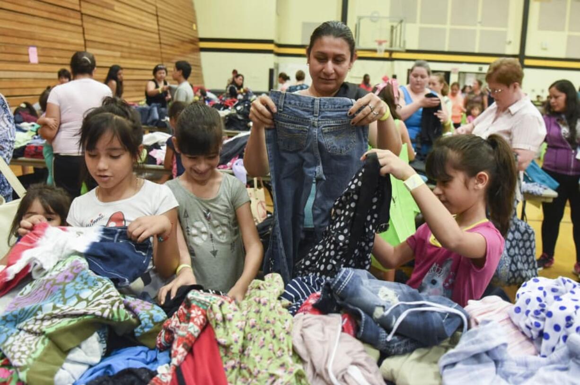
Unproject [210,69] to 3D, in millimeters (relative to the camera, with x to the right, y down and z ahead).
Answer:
(-3009, -4653, 17312)

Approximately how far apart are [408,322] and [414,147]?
318 centimetres

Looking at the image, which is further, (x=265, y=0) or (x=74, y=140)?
(x=265, y=0)

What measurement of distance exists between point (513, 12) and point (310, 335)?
18442 millimetres

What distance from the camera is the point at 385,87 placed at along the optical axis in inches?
149

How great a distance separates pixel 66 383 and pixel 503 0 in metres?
18.7

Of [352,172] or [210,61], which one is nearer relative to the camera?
[352,172]

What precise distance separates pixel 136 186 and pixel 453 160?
119 centimetres

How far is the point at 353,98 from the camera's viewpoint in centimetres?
204

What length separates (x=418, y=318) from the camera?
1.13 meters

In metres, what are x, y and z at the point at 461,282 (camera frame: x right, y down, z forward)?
(0.60, 0.32, 1.59)

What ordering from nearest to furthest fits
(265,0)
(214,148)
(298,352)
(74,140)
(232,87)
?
1. (298,352)
2. (214,148)
3. (74,140)
4. (232,87)
5. (265,0)

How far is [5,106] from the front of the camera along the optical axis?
304cm

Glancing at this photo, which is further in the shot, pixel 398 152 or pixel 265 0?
pixel 265 0

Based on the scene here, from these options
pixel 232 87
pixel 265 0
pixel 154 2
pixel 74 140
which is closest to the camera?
pixel 74 140

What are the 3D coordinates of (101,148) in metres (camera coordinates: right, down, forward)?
(-0.68, -0.16, 1.64)

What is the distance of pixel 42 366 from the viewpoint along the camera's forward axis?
1029mm

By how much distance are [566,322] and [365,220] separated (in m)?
0.68

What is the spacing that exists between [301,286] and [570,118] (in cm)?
389

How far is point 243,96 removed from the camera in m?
7.38

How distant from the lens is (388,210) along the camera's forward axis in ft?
5.11

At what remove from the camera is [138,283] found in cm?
152

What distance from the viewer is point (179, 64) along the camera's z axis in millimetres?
6320
